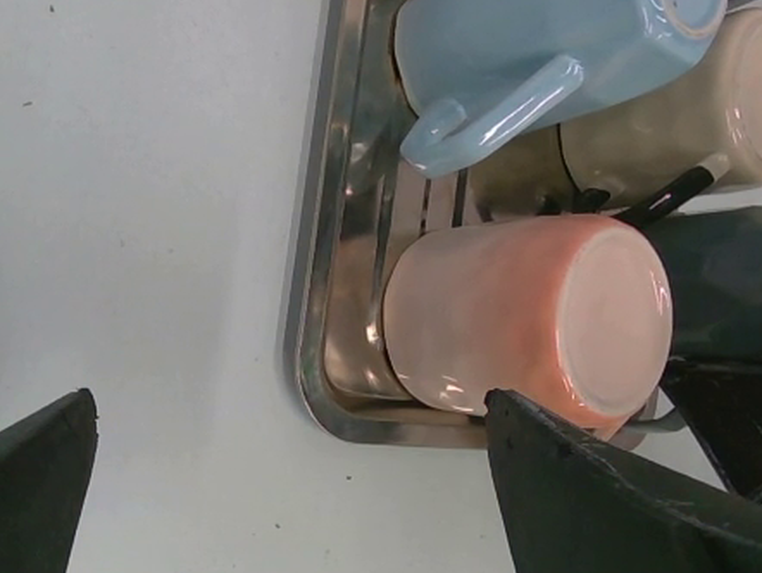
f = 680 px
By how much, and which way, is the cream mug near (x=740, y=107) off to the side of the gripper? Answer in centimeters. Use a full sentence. Seen from the wrist camera, the cream mug near (x=740, y=107) is offset from the fingertips by 20.2 cm to the right.
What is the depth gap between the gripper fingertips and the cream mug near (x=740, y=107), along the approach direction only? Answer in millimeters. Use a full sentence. The along-axis distance from the fingertips to the cream mug near (x=740, y=107) works out to 184 mm.
